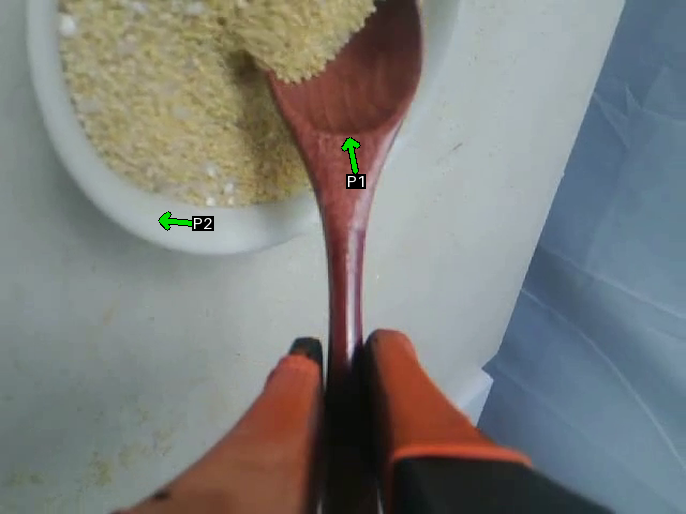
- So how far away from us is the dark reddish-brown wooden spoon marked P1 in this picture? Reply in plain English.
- That's 11.9 cm.
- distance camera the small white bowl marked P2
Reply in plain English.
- It's roughly 13.4 cm from the lens.
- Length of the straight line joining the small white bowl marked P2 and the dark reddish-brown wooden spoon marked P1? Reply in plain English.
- I'd say 5.3 cm.
